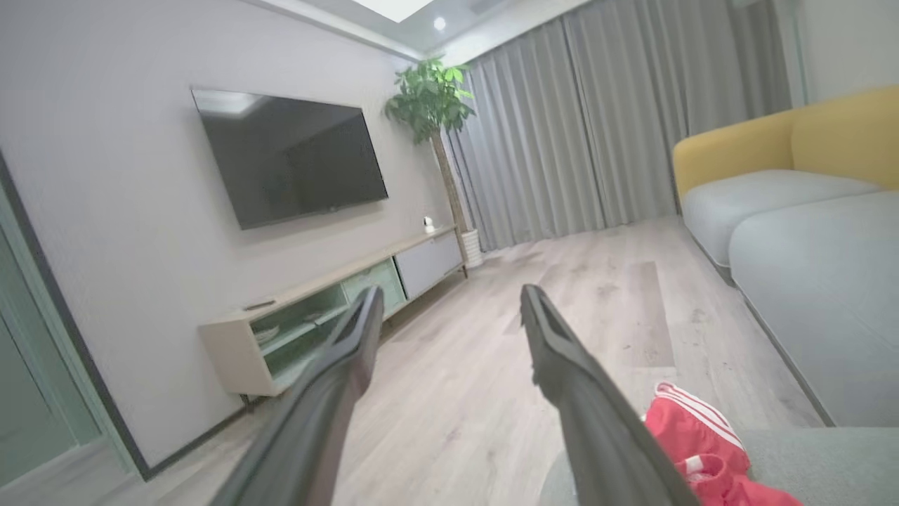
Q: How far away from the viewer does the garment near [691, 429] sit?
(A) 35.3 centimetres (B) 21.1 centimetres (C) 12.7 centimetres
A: A
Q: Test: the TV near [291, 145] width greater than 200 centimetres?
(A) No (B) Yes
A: A
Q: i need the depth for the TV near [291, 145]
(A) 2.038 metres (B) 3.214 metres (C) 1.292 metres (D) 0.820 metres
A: A
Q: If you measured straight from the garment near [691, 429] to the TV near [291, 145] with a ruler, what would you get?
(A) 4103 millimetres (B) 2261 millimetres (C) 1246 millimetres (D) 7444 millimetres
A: B
